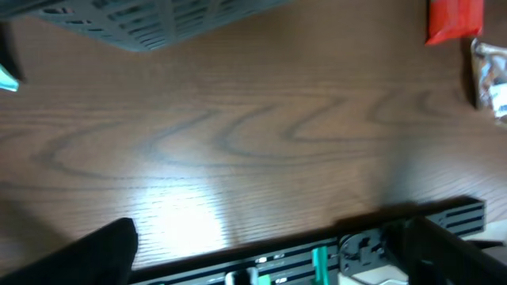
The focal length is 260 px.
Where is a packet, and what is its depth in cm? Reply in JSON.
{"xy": [456, 15], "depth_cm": 38.2}
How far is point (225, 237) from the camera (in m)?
0.369
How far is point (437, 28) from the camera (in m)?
0.391
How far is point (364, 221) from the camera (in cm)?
42.6
